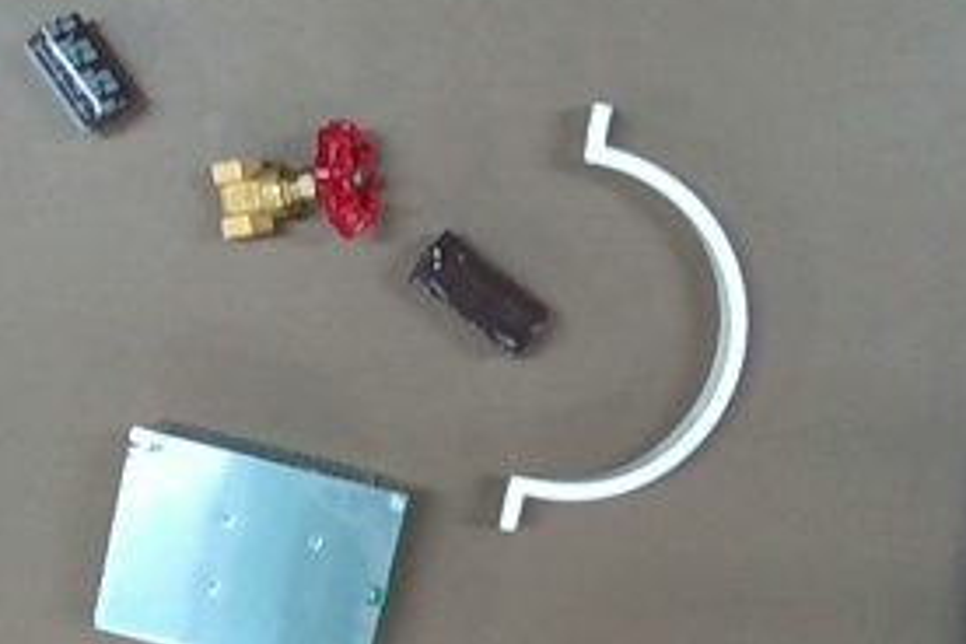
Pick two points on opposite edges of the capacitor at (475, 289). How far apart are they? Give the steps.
Actual size ≈ 6.0 cm
Opposite edges: (429, 252), (533, 335)
Size in the image = √((533 - 429)² + (335 - 252)²) = 133 px
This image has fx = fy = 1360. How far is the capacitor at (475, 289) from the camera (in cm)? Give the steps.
Depth = focal length × actual size / size in the image = 1360 × 6.0 / 133 = 61.4 cm
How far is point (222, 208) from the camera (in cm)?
63.5
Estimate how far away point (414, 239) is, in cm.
63.4
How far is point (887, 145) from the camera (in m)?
0.62
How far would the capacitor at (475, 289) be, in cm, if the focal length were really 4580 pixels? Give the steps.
Depth = focal length × actual size / size in the image = 4580 × 6.0 / 133 = 206.6 cm
